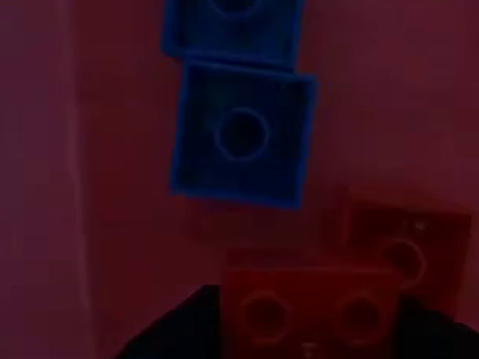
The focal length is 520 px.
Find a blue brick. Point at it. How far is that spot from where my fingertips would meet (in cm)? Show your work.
Where the fingertips would meet: pixel (306, 305), depth ≈ 10.9 cm
Blue brick: pixel (245, 106), depth ≈ 12.6 cm
Forward = object depth − fingertip depth = 12.6 − 10.9 = 1.7 cm
Right of the fingertips ≈ -1.3 cm
Down from the fingertips ≈ -4.5 cm
Straight-line distance = √(forward² + right² + down²) = √(1.7² + (-1.3)² + (-4.5)²) = 5.0 cm
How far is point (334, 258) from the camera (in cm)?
10.2
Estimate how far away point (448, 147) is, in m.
0.147
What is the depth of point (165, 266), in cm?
15.6
